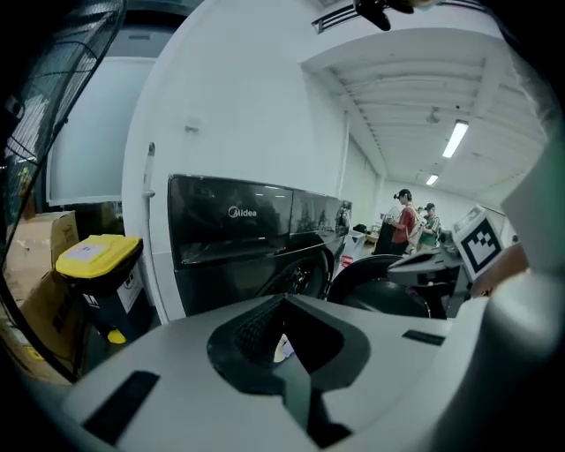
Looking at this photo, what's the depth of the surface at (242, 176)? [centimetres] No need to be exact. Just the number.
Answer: 95
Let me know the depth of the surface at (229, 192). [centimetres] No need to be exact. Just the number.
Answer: 18
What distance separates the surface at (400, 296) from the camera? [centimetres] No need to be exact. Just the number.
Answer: 32
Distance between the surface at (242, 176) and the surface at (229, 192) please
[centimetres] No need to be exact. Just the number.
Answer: 87
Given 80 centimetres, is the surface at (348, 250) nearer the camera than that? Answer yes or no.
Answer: No
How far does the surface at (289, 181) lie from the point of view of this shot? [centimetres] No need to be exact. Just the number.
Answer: 128
